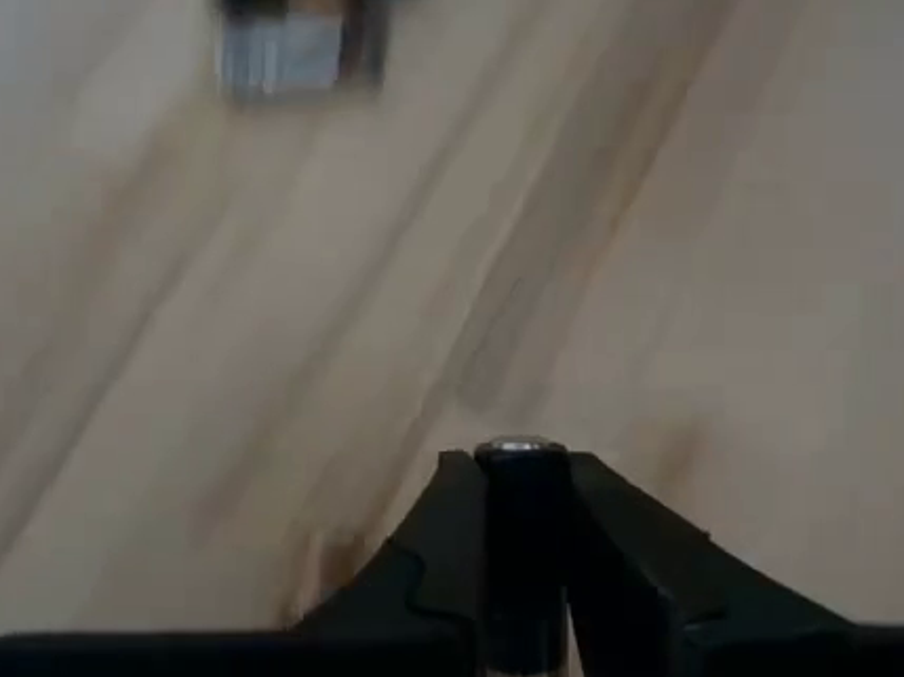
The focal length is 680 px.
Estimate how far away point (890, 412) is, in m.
0.179
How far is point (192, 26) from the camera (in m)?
0.180
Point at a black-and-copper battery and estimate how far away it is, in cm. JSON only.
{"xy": [302, 32], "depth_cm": 18.1}
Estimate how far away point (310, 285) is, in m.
0.169
